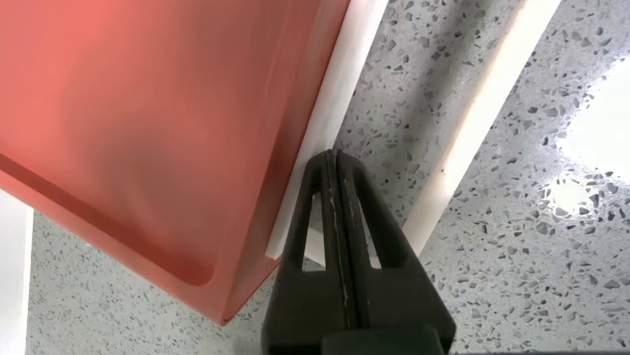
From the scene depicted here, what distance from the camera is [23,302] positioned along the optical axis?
12.03 inches

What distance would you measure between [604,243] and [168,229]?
17.8cm

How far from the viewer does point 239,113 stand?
10.2 centimetres

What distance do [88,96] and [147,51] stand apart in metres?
0.035

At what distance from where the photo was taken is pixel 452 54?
0.469 feet

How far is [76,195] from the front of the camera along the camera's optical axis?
5.46 inches

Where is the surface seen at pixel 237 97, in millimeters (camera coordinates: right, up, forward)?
(-24, 24, 101)

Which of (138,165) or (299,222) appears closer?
(299,222)

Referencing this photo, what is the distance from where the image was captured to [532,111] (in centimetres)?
13.9

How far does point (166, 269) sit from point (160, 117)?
56mm

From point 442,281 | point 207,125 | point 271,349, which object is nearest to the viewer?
point 271,349

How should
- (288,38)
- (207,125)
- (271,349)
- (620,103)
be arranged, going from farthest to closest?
1. (620,103)
2. (207,125)
3. (288,38)
4. (271,349)

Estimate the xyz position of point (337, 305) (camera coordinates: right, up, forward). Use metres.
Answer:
(0.005, -0.026, 0.067)

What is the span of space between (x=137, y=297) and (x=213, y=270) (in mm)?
180

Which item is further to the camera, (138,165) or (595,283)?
(595,283)

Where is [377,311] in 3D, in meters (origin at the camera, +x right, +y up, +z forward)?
(0.012, -0.026, 0.065)

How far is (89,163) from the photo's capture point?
13.2cm

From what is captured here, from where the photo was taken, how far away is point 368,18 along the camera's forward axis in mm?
106

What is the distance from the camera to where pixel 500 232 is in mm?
154

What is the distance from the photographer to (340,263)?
2.98 inches

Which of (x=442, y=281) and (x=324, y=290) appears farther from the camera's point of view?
(x=442, y=281)

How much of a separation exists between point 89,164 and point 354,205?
111 mm

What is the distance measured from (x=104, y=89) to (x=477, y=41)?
148mm
